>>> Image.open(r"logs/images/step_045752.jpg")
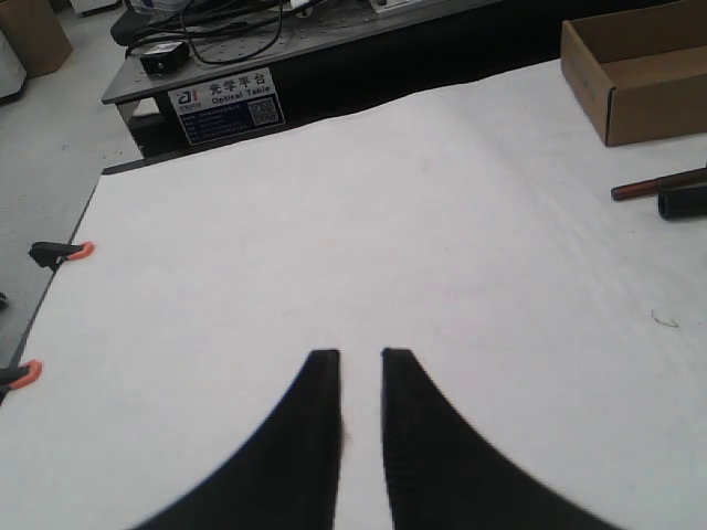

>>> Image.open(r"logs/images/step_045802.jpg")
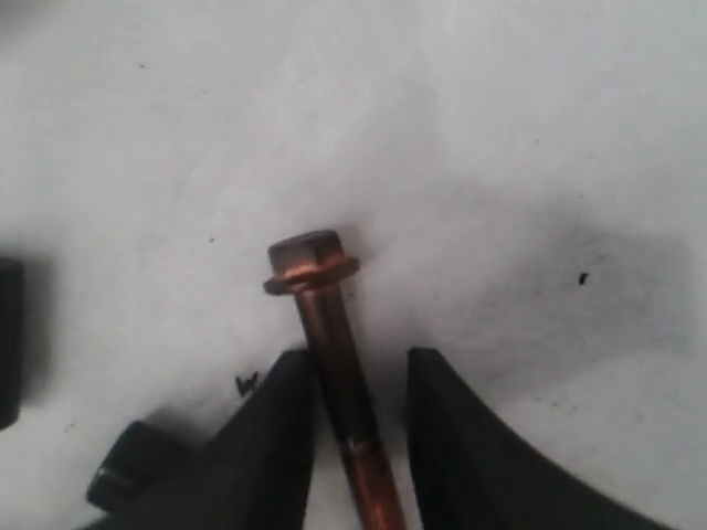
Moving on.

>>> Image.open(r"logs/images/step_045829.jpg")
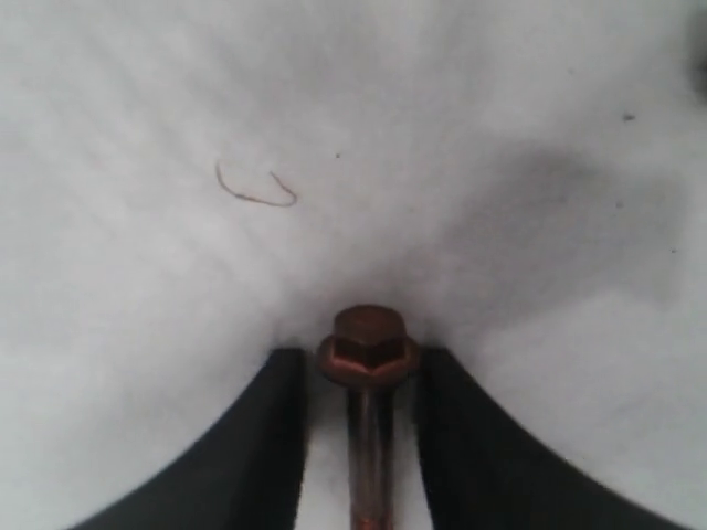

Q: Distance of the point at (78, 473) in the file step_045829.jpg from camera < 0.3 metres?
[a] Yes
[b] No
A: [a]
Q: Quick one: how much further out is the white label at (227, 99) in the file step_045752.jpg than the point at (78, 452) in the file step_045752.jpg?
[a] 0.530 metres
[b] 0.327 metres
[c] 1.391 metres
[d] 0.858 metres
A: [b]
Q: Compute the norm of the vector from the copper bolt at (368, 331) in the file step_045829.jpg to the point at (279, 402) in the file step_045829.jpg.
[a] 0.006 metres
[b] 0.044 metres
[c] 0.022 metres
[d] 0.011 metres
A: [c]
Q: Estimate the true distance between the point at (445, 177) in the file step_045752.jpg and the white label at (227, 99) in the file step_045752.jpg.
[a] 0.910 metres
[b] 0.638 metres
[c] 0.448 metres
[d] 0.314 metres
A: [d]
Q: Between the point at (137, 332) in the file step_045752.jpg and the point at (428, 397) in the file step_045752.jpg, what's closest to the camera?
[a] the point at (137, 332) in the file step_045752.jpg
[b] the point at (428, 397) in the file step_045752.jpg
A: [b]
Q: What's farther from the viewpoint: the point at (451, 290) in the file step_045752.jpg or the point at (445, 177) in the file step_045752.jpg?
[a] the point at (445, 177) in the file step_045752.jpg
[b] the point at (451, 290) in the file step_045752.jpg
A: [a]
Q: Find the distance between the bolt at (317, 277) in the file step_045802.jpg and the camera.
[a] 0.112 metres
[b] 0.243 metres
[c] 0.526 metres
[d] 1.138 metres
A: [a]
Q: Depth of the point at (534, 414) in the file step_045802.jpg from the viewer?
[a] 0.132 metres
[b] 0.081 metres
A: [a]
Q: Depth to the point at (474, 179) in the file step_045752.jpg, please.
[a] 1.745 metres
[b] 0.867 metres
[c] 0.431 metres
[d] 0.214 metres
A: [c]
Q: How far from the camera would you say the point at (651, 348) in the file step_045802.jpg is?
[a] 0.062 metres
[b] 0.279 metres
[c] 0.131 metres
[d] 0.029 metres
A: [c]
